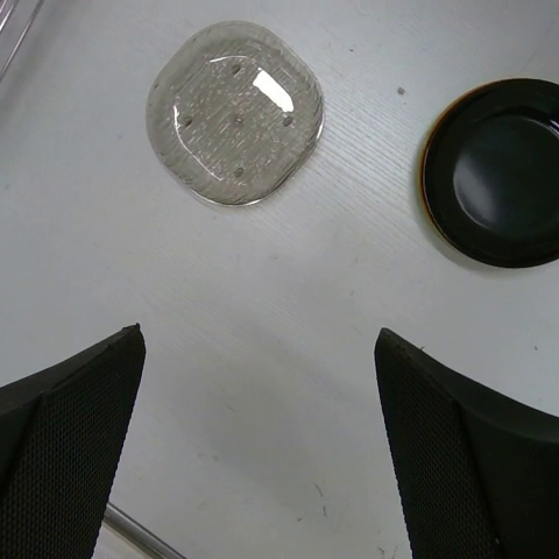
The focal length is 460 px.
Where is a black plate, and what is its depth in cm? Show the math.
Location: (518, 157)
Opposite edges: (519, 79), (519, 267)
Size in pixels = 267 - 79 = 188 px
True size ≈ 14.9 cm
Distance = focal length · true size / size in pixels = 460 · 14.9 / 188 = 36.5 cm
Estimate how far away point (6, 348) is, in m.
0.452
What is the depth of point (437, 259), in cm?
40.4
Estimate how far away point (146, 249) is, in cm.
42.8
